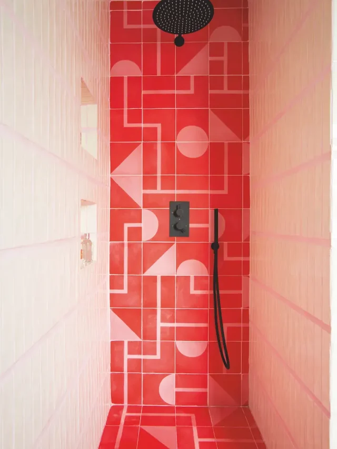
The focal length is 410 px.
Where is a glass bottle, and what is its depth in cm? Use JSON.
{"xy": [87, 249], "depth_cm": 212.6}
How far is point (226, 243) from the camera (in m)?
2.544
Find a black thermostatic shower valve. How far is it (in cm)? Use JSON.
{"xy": [179, 218], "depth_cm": 253.2}
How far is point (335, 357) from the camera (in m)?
1.586
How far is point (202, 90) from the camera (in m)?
2.535
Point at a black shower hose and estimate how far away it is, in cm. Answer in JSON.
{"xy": [217, 300], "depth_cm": 255.2}
